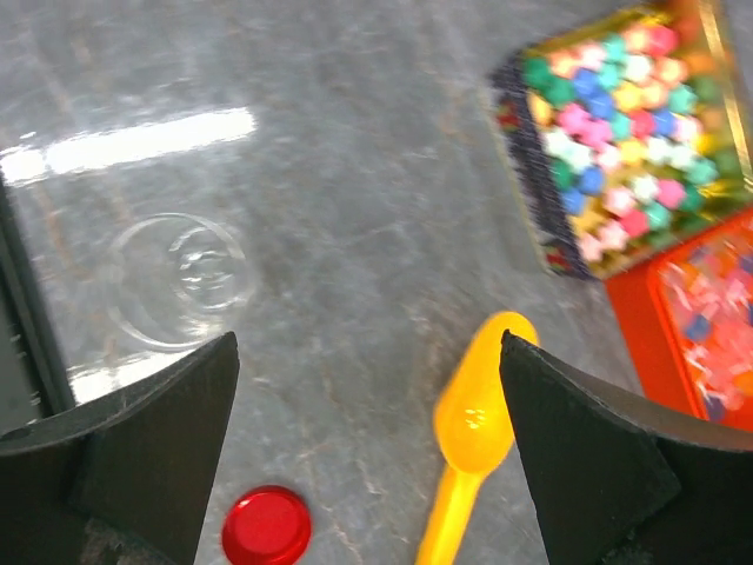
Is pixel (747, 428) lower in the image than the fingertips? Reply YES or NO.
YES.
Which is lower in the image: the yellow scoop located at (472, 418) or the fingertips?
In the image, the yellow scoop located at (472, 418) appears lower than the fingertips.
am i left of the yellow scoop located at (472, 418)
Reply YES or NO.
YES
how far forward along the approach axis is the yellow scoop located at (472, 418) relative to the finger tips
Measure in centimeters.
About 6.9 centimeters, forward only.
